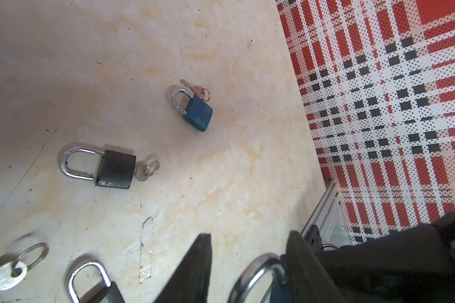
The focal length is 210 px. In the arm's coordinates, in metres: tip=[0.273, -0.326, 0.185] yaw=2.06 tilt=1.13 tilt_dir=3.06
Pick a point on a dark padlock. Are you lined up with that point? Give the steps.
Dark padlock: pixel (116, 168)
Where the gripper would land if lowered straight down: (103, 234)
Gap right in the picture ≈ -0.006 m, after correcting for the viewing angle (in raw pixels, the point is right of the landing spot)
Gap up in the picture ≈ 0.054 m
Picture right, in the arm's axes = (cos(yaw), sin(yaw)) = (cos(2.06), sin(2.06)) = (-0.470, 0.883)
Picture up, in the arm's axes = (-sin(yaw), cos(yaw)) = (-0.883, -0.470)
Move = gap right × picture right + gap up × picture up = -0.006 × (-0.470, 0.883) + 0.054 × (-0.883, -0.470) = (-0.045, -0.031) m
Target = tip + move = (0.273, -0.326) + (-0.045, -0.031) = (0.228, -0.357) m
Length of the move = √((-0.045)² + (-0.031)²) = 0.055 m
Lined up (within 0.02 m)? 0.055 ≥ 0.02, so no
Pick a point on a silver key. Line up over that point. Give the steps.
Silver key: pixel (1, 280)
Where the gripper would land if lowered straight down: (103, 234)
Gap right in the picture ≈ -0.058 m
Gap up in the picture ≈ -0.024 m
Picture right, in the arm's axes = (cos(yaw), sin(yaw)) = (cos(2.06), sin(2.06)) = (-0.470, 0.883)
Picture up, in the arm's axes = (-sin(yaw), cos(yaw)) = (-0.883, -0.470)
Move = gap right × picture right + gap up × picture up = -0.058 × (-0.470, 0.883) + (-0.024) × (-0.883, -0.470) = (0.048, -0.040) m
Target = tip + move = (0.273, -0.326) + (0.048, -0.040) = (0.321, -0.366) m
Length of the move = √(0.048² + (-0.040)²) = 0.062 m
Lined up to begin with (within 0.02 m)? 0.062 ≥ 0.02, so no
